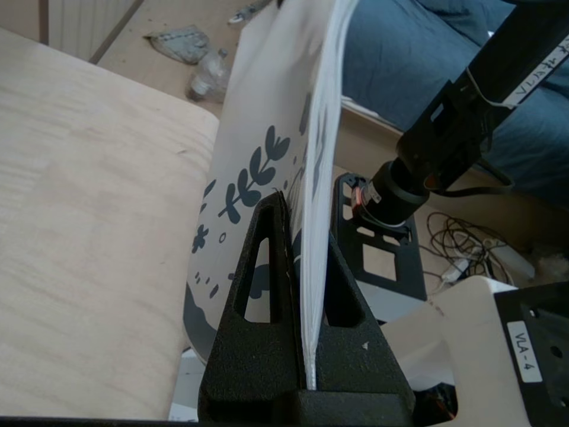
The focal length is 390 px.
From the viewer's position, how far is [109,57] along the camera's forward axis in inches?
55.09

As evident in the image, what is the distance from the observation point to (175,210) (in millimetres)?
296

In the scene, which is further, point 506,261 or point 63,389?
point 506,261

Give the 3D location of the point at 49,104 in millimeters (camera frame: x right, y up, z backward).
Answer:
(-191, 89, -297)

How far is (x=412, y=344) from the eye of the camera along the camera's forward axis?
1.170ft

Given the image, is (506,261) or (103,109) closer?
(103,109)

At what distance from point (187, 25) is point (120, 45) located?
0.412 metres

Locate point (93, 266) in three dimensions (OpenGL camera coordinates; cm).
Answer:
(-12.5, -3.5, -24.1)

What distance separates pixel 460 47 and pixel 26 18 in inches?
58.91

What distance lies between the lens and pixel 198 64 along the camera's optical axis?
1620 mm

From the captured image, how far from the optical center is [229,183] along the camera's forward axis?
17.0cm

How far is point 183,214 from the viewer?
29.7cm

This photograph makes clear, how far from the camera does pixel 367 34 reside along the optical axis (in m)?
1.271

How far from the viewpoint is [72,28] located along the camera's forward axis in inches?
41.12

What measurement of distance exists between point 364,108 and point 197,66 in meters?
0.721

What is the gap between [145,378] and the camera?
220mm

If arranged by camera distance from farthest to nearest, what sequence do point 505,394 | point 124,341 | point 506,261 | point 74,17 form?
1. point 506,261
2. point 74,17
3. point 505,394
4. point 124,341

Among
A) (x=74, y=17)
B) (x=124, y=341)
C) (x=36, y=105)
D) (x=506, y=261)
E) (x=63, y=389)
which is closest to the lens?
(x=63, y=389)

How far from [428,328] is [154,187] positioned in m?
0.262

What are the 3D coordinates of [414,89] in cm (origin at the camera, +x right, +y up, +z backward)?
(43.7, 42.0, -135.2)

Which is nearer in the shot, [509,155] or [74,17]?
[74,17]

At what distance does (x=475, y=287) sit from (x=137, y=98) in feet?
1.081

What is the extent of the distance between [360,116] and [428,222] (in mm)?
617
